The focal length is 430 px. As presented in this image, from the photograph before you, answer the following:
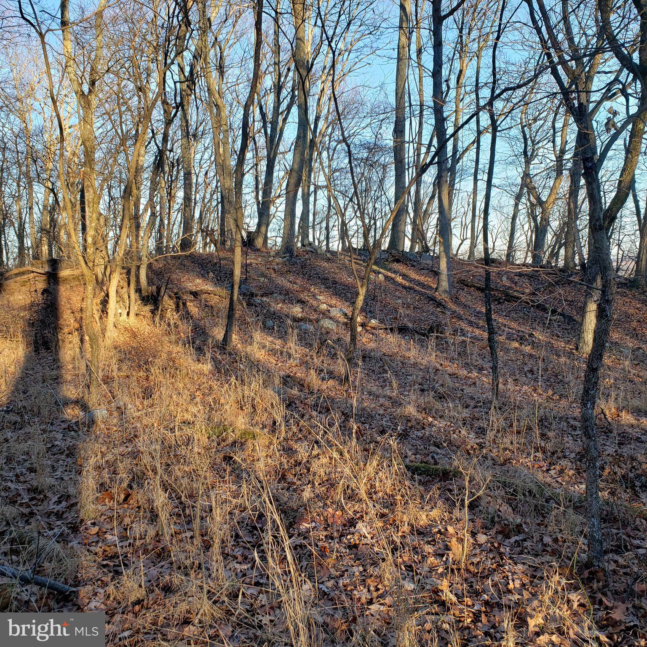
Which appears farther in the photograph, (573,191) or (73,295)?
(73,295)

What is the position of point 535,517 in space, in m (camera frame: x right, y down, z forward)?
(1.87, 1.71, 3.82)

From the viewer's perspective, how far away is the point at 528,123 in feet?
15.5

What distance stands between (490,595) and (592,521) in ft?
3.20

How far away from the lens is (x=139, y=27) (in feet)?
20.8

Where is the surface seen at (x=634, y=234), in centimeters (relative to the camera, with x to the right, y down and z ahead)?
(808, -231, 1122)

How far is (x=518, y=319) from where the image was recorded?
38.9ft

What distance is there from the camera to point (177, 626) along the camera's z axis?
2703 mm

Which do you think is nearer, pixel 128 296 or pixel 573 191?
pixel 573 191

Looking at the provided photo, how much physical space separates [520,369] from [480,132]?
4704 mm

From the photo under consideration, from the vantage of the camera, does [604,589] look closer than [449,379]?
Yes

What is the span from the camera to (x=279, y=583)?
2912 mm

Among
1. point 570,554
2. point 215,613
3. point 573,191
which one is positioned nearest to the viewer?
point 215,613

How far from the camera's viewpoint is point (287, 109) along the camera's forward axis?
17.8m

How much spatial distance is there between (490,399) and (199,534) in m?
4.90

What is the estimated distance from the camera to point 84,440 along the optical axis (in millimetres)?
4910

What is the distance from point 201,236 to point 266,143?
4992 mm

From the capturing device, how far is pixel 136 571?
3.10m

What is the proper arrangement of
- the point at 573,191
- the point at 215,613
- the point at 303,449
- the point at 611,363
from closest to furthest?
the point at 215,613 → the point at 303,449 → the point at 573,191 → the point at 611,363

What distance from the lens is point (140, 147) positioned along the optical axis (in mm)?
6070

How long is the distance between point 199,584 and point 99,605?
0.64m

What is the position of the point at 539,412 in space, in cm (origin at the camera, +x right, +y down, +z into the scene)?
(311, 128, 622)

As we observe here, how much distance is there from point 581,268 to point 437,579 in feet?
26.9
